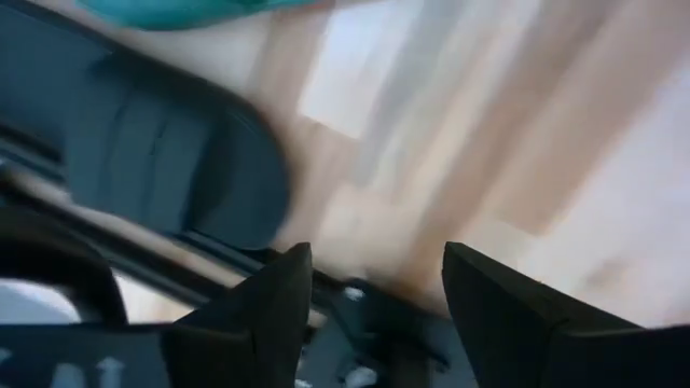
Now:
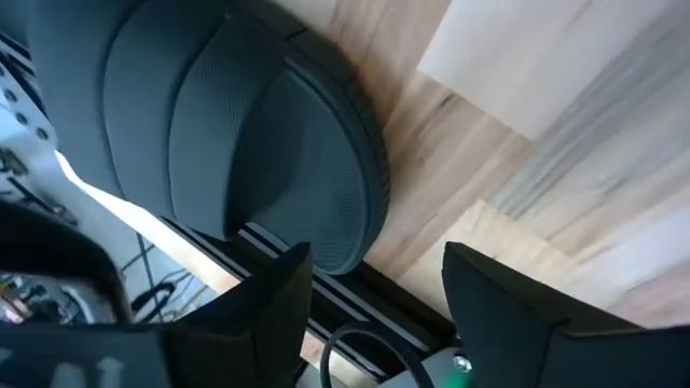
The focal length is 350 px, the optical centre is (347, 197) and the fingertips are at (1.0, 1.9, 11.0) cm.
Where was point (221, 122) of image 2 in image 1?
[185, 154]
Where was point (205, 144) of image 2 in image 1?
[174, 168]
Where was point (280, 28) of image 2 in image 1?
[221, 95]
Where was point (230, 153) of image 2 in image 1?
[190, 174]
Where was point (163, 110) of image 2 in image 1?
[150, 147]
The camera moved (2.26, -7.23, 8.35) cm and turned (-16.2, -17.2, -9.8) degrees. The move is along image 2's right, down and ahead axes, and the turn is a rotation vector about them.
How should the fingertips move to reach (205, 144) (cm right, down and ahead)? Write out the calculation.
Same point in image 1: (174, 168)
Lens distortion: small
With the camera's turn undone = (174, 168) rotated by (16.2, 17.2, 9.8) degrees = (299, 50)
Parallax in x = 299 - 205 = 94 px
Pixels from centre = 299 - 347 = -48 px
Depth = (focal length * move right - pixels from centre * move ahead) / parallax = (350 * 2.26 - (-48) * 8.35) / 94 = (791 - (-400.8)) / 94 = 1191.8 / 94 = 12.7 cm
Right of the camera = (x - centre x) * depth / focal length = (205 - 347) * 12.7 / 350 = -5.2 cm
Down from the camera = (y - centre y) * depth / focal length = (144 - 197) * 12.7 / 350 = -1.9 cm
From the fingertips = (right, down, depth) - fingertips = (-5.2, -1.9, 12.7) - (1.0, 1.9, 11.0) = (-6.2, -3.8, 1.7) cm
Between the fingers? no
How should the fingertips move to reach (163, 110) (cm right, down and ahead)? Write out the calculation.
Same point in image 1: (150, 147)
Lens distortion: small
With the camera's turn undone = (150, 147) rotated by (16.2, 17.2, 9.8) degrees = (279, 26)
Parallax in x = 279 - 163 = 116 px
Pixels from centre = 279 - 347 = -68 px
Depth = (focal length * move right - pixels from centre * move ahead) / parallax = (350 * 2.26 - (-68) * 8.35) / 116 = (791 - (-567.8)) / 116 = 1358.8 / 116 = 11.7 cm
Right of the camera = (x - centre x) * depth / focal length = (163 - 347) * 11.7 / 350 = -6.2 cm
Down from the camera = (y - centre y) * depth / focal length = (110 - 197) * 11.7 / 350 = -2.9 cm
From the fingertips = (right, down, depth) - fingertips = (-6.2, -2.9, 11.7) - (1.0, 1.9, 11.0) = (-7.2, -4.8, 0.7) cm
Between the fingers? no
